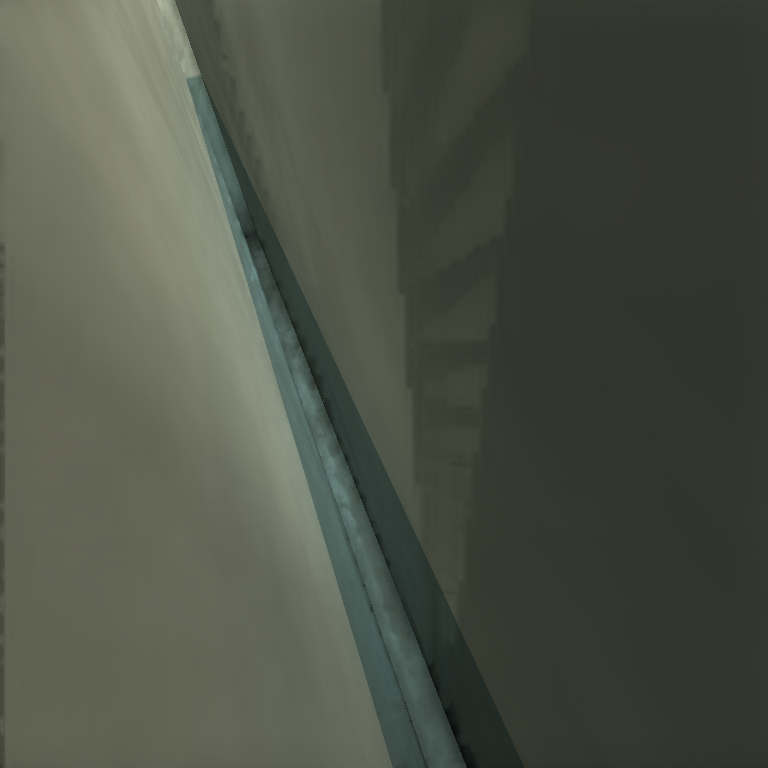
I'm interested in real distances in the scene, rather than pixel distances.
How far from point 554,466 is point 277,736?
107mm

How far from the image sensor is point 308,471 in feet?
2.07

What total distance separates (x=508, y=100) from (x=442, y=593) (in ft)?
1.45

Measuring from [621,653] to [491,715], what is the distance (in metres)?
0.37

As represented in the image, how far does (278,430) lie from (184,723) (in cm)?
34.1

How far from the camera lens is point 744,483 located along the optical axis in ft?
0.22

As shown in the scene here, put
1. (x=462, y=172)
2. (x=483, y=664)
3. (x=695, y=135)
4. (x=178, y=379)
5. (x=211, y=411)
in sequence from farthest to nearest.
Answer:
(x=483, y=664)
(x=211, y=411)
(x=178, y=379)
(x=462, y=172)
(x=695, y=135)

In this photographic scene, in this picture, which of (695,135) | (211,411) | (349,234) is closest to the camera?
(695,135)

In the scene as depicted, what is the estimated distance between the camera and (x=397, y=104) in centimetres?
13.7

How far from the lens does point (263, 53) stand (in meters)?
0.33

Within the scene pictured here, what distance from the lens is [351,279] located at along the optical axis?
0.31 metres

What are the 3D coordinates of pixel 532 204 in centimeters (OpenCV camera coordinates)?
(3.4, -4.1, 9.1)

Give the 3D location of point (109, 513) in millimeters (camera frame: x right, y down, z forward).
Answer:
(-47, 22, 70)

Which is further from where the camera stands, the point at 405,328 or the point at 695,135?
the point at 405,328

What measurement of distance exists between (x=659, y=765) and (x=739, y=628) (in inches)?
3.36

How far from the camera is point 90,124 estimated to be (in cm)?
14.2

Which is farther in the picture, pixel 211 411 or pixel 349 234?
pixel 349 234

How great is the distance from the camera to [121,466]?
79mm

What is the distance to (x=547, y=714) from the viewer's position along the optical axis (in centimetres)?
21.7

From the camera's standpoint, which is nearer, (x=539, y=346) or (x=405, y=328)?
(x=539, y=346)

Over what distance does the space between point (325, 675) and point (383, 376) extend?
197 mm

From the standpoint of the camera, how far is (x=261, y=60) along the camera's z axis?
35.4cm

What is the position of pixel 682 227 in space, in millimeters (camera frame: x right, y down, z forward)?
(46, -24, 62)
